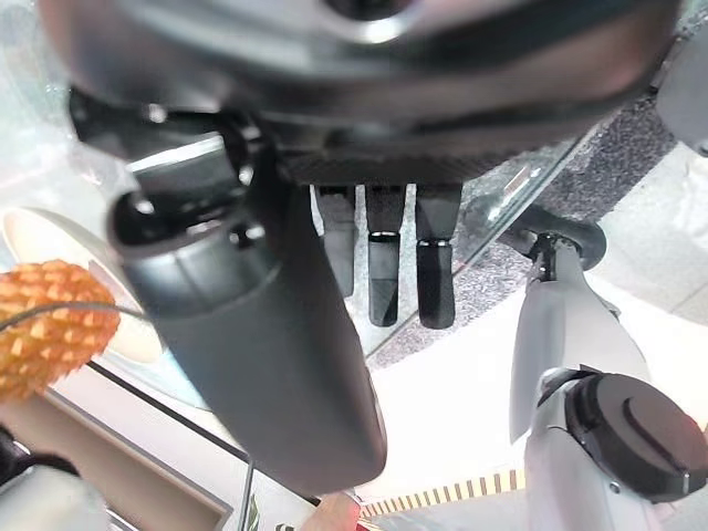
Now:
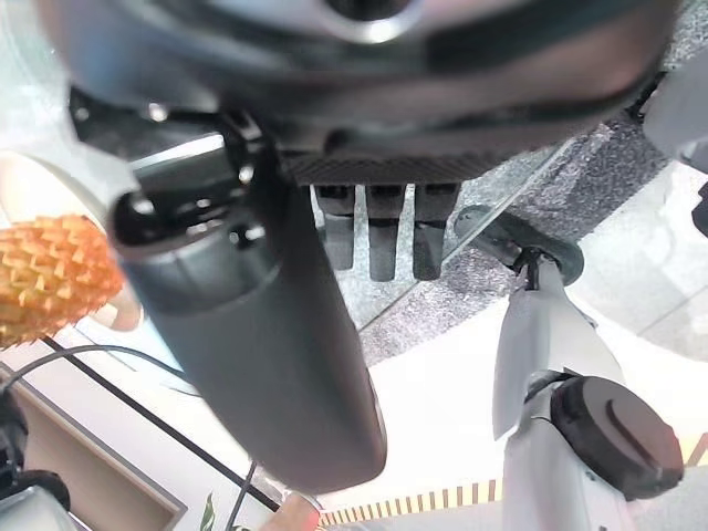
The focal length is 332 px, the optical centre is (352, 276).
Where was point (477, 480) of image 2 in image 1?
[513, 467]
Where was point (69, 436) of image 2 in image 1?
[115, 448]
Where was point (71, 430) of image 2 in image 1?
[117, 443]
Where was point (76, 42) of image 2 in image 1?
on the gripper
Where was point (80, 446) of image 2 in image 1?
[126, 457]
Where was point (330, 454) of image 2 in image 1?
on the gripper
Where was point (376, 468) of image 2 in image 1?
on the gripper
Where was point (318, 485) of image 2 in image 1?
on the gripper
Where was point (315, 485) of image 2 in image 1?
on the gripper
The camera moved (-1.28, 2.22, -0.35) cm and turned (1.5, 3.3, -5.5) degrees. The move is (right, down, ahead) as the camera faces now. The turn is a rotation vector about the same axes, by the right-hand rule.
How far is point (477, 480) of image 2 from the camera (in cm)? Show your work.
Same point in image 1: (513, 467)
Lens distortion: small
With the camera's turn undone = (513, 467) rotated by (-1.5, -3.3, 5.5) degrees = (473, 488)
Parallax in y = 488 - 480 = 8 px, too small to triangulate
Estimated depth ~ 87.2 cm
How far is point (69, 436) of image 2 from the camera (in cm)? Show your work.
Same point in image 1: (115, 448)
Lens distortion: small
With the camera's turn undone = (115, 448) rotated by (-1.5, -3.3, 5.5) degrees = (64, 441)
Parallax in x = 64 - 69 = -5 px, too small to triangulate
Estimated depth ~ 156.3 cm
